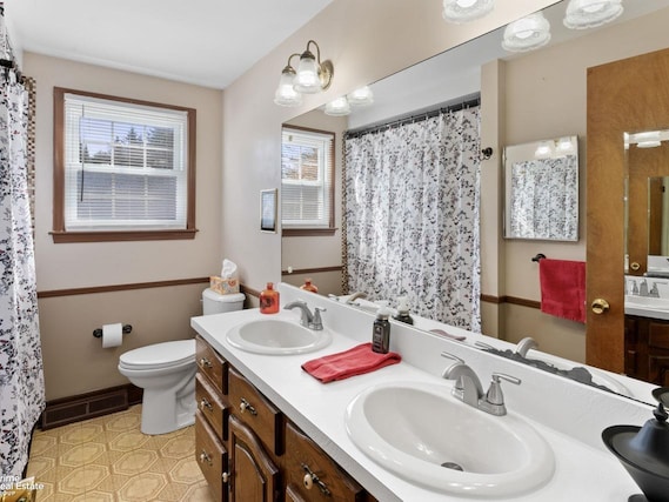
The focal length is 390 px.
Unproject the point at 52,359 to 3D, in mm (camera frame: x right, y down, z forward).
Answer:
(-1909, 732, 2642)

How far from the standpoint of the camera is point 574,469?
2.72ft

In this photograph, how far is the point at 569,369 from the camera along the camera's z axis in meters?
1.07

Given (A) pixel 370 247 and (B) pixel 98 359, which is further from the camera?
(B) pixel 98 359

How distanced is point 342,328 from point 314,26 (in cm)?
158

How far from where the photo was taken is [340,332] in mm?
1852

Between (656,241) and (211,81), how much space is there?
9.89 ft

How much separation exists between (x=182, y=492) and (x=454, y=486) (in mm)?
1813

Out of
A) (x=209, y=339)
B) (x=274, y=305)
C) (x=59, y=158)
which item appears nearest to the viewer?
(x=209, y=339)

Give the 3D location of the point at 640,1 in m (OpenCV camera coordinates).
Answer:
(0.74, -0.60, 0.93)

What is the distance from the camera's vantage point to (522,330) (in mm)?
1208

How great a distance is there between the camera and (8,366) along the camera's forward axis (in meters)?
1.62

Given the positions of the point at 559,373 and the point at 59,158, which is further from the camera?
the point at 59,158

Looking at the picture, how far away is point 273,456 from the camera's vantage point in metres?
1.26

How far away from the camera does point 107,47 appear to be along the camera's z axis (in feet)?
8.01

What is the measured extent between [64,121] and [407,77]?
7.69 feet

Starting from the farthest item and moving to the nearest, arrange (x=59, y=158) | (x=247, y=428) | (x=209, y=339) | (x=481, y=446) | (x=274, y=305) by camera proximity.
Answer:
(x=59, y=158) > (x=274, y=305) > (x=209, y=339) > (x=247, y=428) > (x=481, y=446)

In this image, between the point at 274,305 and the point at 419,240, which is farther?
the point at 274,305

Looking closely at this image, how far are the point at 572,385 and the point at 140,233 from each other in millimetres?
2837

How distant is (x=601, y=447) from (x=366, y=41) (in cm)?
170

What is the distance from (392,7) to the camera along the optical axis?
1589 millimetres

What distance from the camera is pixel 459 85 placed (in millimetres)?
1388

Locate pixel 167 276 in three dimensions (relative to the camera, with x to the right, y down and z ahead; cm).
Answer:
(-130, 20, 304)
